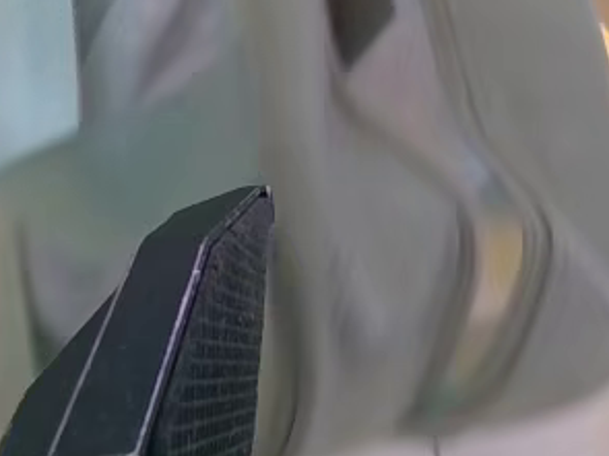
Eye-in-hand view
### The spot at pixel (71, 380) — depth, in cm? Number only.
6.7

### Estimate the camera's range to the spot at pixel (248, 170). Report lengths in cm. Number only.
12.2

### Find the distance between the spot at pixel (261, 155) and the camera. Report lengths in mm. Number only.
121

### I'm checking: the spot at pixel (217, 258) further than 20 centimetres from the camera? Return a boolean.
False

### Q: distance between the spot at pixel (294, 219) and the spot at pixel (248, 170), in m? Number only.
0.010

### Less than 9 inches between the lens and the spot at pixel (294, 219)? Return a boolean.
True

